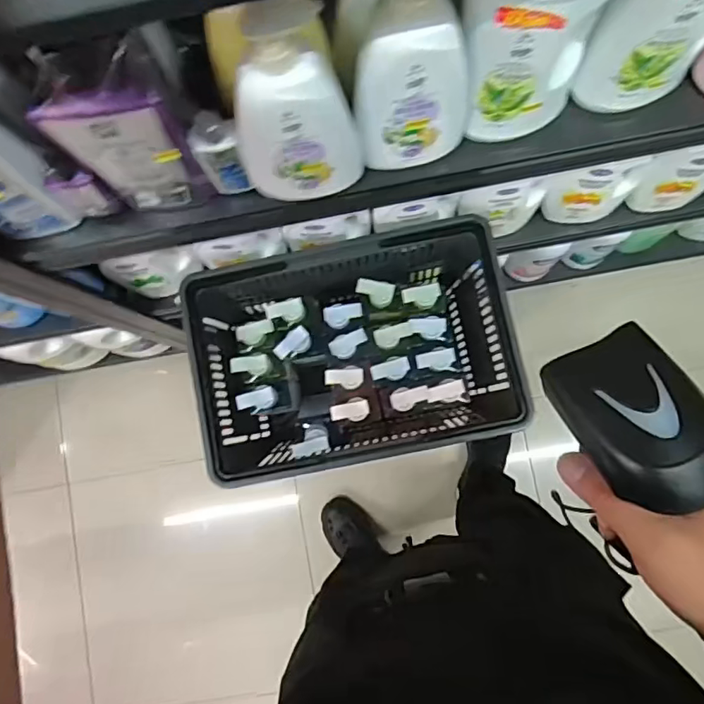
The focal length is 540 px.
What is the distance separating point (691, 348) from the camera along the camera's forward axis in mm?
1525

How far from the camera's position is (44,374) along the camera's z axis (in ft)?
4.552

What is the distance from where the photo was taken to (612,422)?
0.940 feet

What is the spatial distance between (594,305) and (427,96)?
1.433m

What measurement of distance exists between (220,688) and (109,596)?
40.7 centimetres

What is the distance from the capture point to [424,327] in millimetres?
827

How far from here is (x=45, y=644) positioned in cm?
135.5

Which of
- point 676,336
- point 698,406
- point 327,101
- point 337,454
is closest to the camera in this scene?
point 698,406

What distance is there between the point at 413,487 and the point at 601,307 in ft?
2.796

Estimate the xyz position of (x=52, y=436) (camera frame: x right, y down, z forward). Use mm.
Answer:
(-776, 218, 1400)

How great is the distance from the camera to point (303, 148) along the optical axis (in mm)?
485

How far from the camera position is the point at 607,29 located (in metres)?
0.497

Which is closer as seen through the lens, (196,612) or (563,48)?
(563,48)

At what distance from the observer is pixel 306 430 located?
836mm

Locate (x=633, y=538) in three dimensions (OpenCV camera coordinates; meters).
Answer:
(0.155, 0.103, 0.298)

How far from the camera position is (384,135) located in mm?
521

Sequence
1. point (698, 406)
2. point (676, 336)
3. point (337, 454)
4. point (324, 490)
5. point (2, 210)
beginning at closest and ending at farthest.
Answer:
point (698, 406)
point (2, 210)
point (337, 454)
point (324, 490)
point (676, 336)

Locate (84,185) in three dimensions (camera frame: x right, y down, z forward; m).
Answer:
(-0.257, -0.160, 0.518)

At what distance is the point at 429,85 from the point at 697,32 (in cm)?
24.3

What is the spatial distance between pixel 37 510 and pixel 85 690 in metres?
0.489

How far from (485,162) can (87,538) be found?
139.4 cm

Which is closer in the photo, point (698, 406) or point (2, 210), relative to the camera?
point (698, 406)

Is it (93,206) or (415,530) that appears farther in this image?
(415,530)
